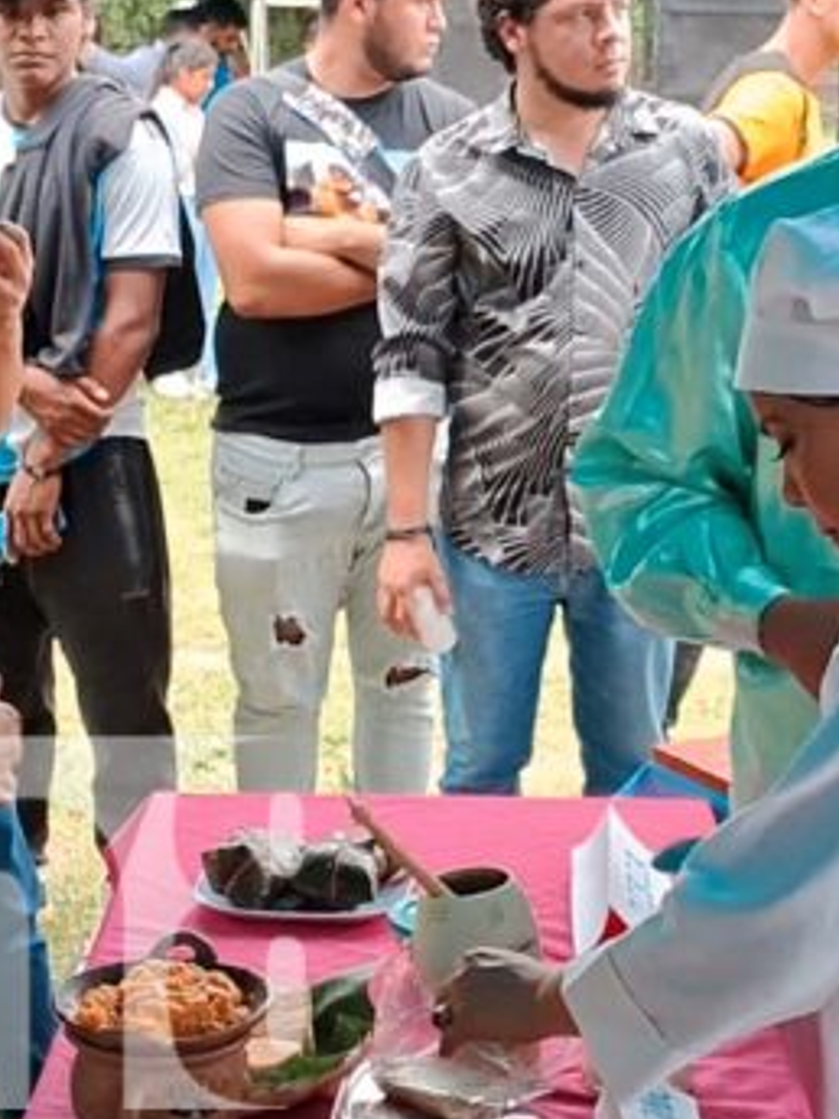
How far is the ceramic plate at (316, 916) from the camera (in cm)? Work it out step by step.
Edges: (192, 895), (408, 898)
Actual size ≈ 26.1 cm
Size in pixels = sqrt((408 - 192)^2 + (898 - 895)^2) = 216 px
Focal length ≈ 2130 px
Depth = focal length * actual size / size in pixels = 2130 * 26.1 / 216 = 257.4 cm
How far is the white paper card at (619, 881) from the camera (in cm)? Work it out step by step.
Edges: (570, 931), (656, 851)
Actual size ≈ 13.8 cm
Size in pixels = sqrt((656 - 570)^2 + (931 - 851)^2) = 117 px
Depth = focal length * actual size / size in pixels = 2130 * 13.8 / 117 = 251.2 cm
